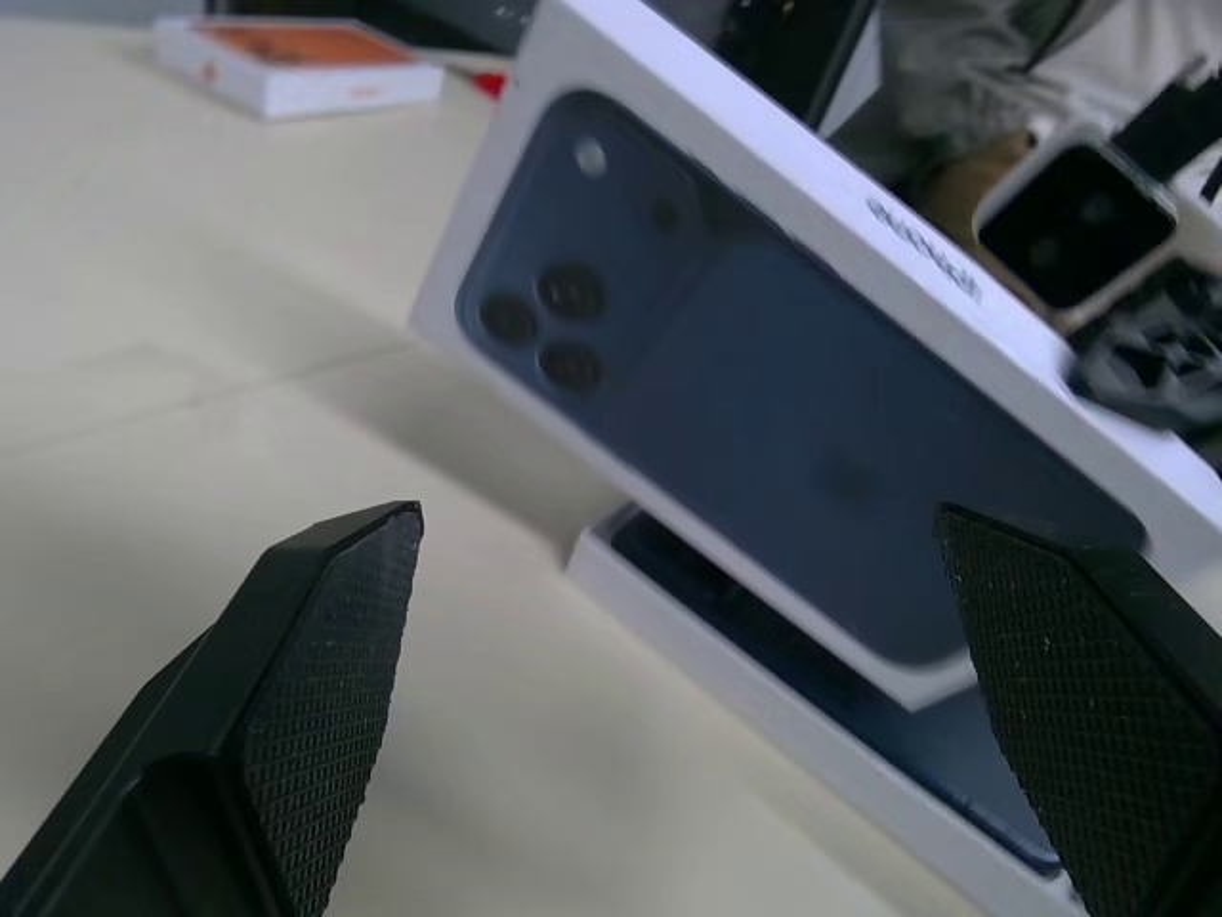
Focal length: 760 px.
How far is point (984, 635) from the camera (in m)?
0.091
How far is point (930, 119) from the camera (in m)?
0.872
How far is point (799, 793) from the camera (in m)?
0.226
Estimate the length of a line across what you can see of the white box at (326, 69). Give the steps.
Actual span ≈ 21.4 cm
Opposite edges: (168, 67), (443, 72)
Span in the image = √((443 - 168)² + (72 - 67)²) = 275 px
